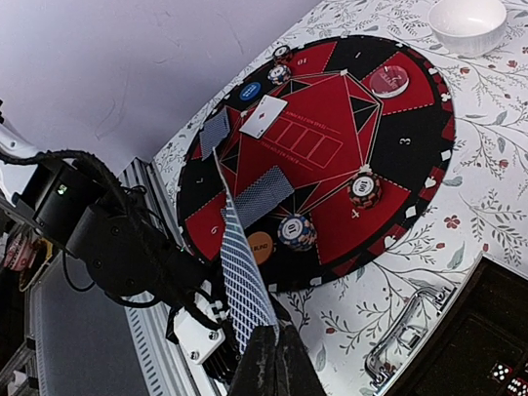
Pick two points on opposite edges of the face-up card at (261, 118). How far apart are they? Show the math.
Physical size ≈ 8.3 cm
Edge pixels: (249, 135), (276, 98)
Apparent size = sqrt((276 - 249)^2 + (135 - 98)^2) = 46 px
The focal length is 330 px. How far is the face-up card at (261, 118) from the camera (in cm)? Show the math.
Distance = focal length * physical size / apparent size = 330 * 8.3 / 46 = 59.5 cm
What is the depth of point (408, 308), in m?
0.286
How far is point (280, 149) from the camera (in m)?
0.515
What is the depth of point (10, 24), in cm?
48.7
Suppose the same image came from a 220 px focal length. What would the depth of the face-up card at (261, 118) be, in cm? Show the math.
Distance = focal length * physical size / apparent size = 220 * 8.3 / 46 = 39.7 cm
